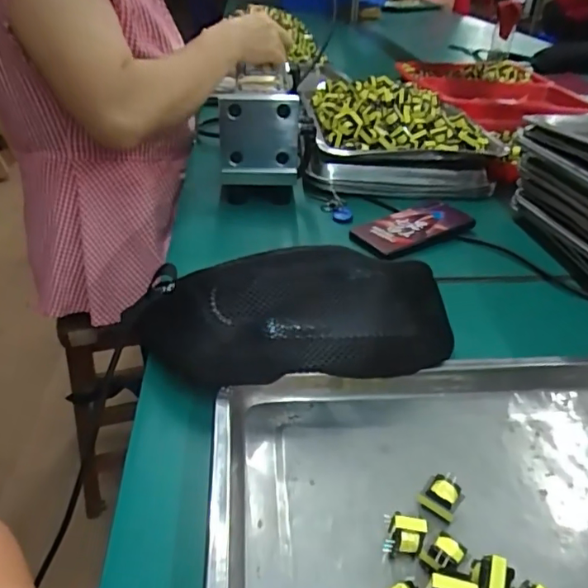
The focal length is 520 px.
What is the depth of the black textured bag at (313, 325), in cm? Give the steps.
Edge pixels: (135, 325), (443, 304)
Real size ≈ 25.1 cm
Size in the image = √((443 - 135)² + (325 - 304)²) = 309 px
Depth = focal length · real size / size in the image = 520 · 25.1 / 309 = 42.2 cm
